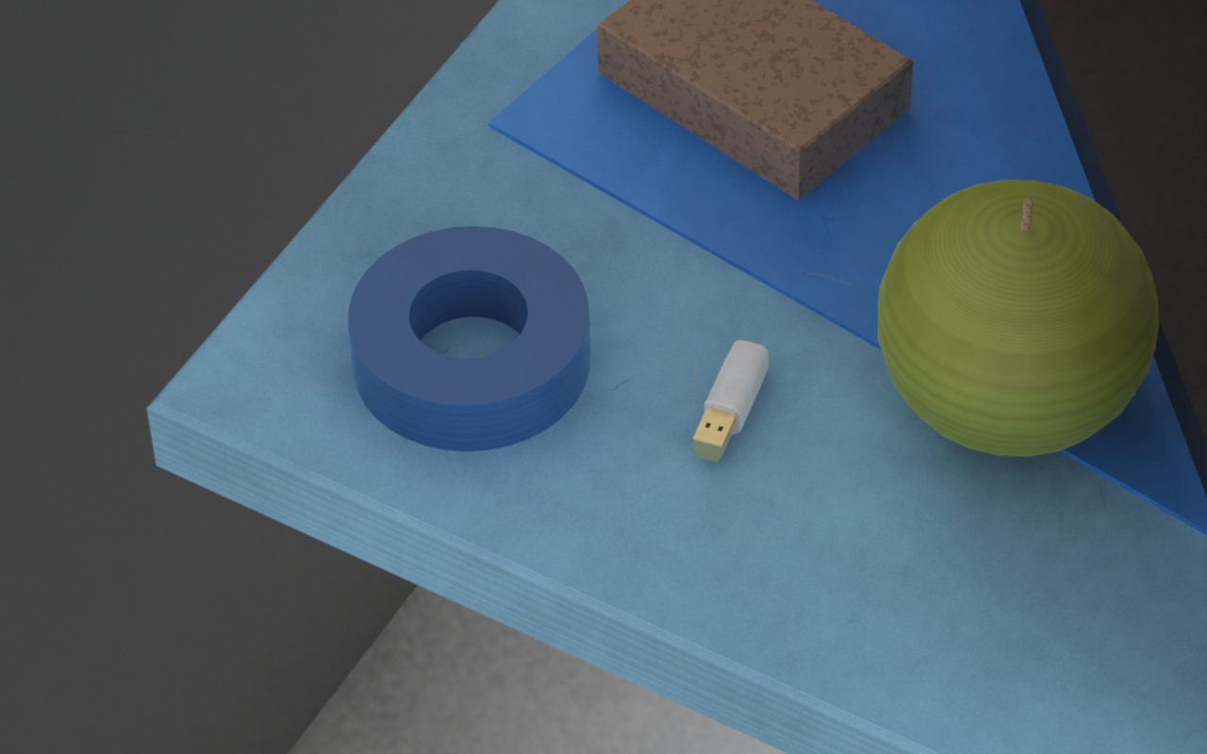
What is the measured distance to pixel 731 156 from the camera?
1.07 m

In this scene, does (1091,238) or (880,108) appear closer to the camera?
(1091,238)

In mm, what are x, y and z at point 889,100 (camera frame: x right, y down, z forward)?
(81, -79, 1071)

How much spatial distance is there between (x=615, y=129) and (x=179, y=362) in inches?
28.77

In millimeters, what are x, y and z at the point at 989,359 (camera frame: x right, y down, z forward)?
(98, -4, 953)

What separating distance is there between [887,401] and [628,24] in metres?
0.14

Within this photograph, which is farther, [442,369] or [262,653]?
[262,653]

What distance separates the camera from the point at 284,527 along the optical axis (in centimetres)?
195.9

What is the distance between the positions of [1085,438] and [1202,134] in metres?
0.12

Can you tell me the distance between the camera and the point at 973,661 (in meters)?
0.96

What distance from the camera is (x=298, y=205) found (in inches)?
72.06

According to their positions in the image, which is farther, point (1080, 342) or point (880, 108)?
point (880, 108)

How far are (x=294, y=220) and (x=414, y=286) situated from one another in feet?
2.69

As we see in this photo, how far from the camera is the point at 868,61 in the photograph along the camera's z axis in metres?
1.07

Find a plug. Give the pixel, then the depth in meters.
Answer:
(731, 399), 1.001 meters

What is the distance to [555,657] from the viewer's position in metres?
2.12

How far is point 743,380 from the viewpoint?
3.298 feet

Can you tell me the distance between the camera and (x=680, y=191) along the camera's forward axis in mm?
1065
